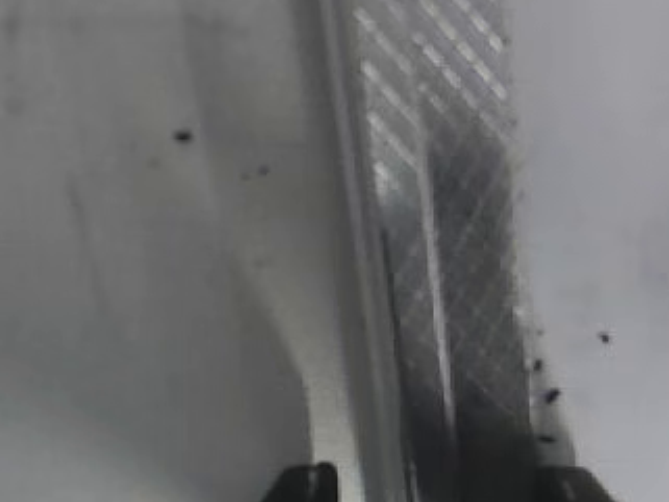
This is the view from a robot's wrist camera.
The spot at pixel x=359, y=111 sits 109 millimeters from the camera.
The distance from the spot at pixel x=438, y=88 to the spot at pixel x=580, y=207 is 23 millimeters.
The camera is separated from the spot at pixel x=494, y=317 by 117 millimeters.
